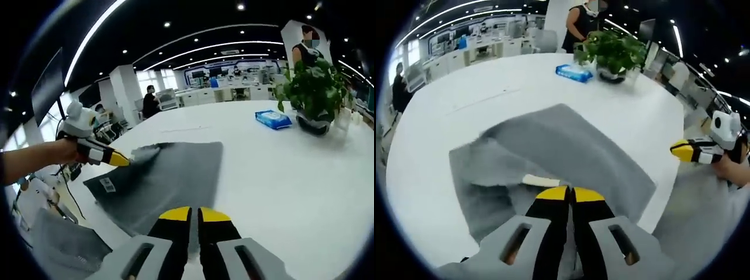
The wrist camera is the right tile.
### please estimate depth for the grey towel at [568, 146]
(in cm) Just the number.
27.1

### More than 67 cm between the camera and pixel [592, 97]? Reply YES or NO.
NO

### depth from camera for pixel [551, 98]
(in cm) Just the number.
39.4

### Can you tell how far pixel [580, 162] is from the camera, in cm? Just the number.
24.7

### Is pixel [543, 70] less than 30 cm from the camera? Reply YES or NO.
NO

